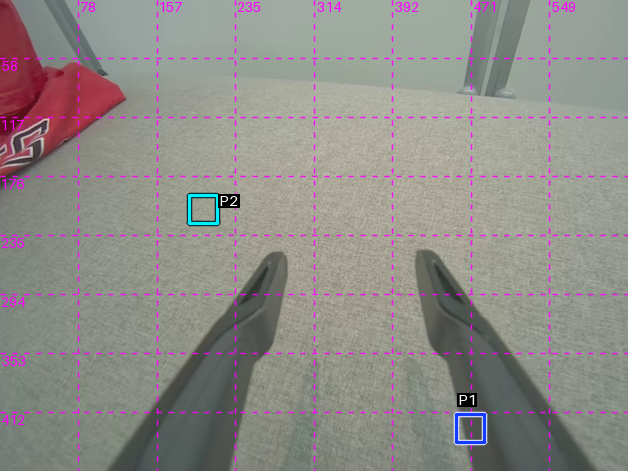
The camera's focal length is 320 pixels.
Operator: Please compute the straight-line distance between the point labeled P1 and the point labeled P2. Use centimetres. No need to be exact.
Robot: Approximately 22 centimetres.
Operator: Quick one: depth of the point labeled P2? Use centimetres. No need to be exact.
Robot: Approximately 24 centimetres.
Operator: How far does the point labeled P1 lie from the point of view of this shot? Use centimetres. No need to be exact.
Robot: Approximately 6 centimetres.
